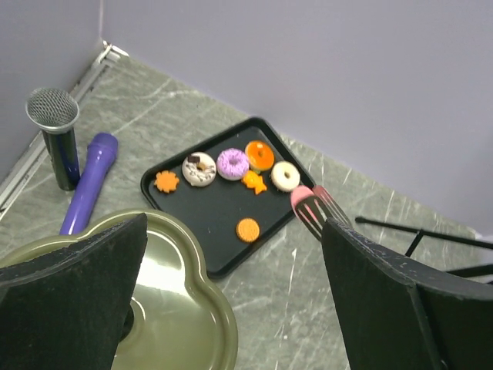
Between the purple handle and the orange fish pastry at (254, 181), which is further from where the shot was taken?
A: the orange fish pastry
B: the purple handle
A
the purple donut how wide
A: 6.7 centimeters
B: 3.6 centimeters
A
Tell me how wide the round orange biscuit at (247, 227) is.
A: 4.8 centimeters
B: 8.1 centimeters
A
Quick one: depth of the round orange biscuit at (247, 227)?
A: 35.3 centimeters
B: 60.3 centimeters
B
